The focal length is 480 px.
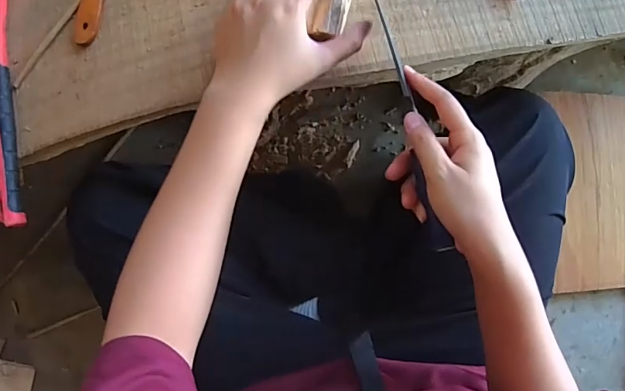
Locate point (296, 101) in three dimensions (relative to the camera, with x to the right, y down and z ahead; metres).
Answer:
(-0.025, -0.149, 0.743)

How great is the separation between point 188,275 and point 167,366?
71mm

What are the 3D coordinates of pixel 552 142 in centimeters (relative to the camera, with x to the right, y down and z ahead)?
(26.5, -6.4, 47.8)

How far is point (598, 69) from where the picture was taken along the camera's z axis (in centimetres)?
74.2

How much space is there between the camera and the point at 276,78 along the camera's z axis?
0.365 metres

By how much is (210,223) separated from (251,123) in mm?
84

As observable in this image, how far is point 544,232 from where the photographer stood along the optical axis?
0.470 metres

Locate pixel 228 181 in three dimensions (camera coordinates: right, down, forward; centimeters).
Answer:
(-6.5, -1.1, 36.3)

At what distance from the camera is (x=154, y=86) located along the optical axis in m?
0.427

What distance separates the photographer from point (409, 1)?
42.8cm

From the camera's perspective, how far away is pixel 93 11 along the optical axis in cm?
42.4

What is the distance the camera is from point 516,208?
0.456 meters

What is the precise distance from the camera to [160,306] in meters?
0.335

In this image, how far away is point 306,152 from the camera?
73.4 cm
